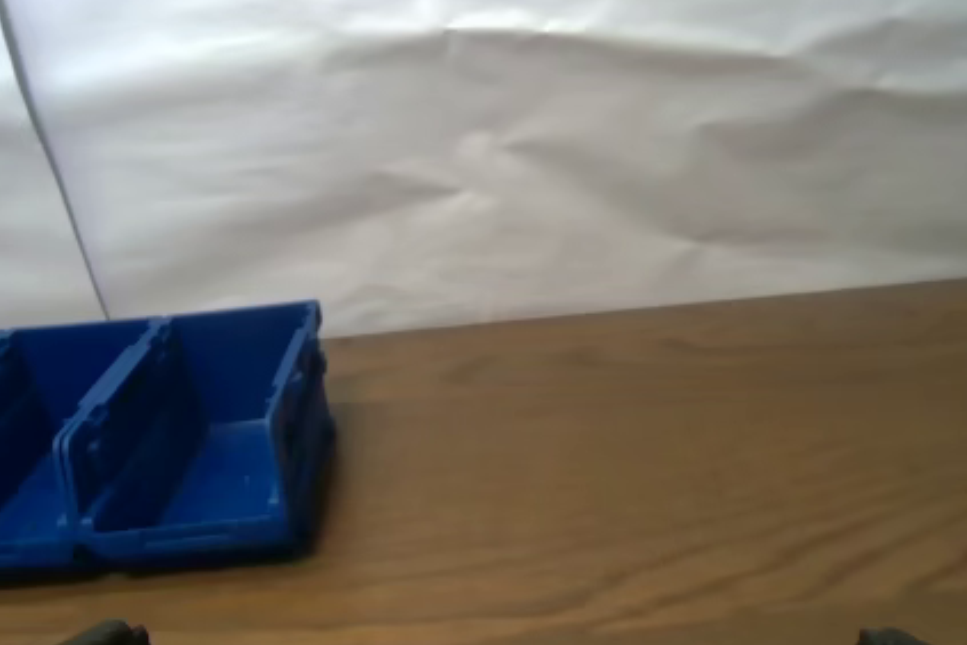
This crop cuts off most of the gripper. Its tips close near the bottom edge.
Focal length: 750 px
(1) How far is the blue tray located at 149,403 in front of your fingers, counting only the gripper's forward direction?
Solution: 29.0 cm
(2) Is the blue tray located at 149,403 located at the right of the gripper, in this picture? (yes/no)
Solution: no
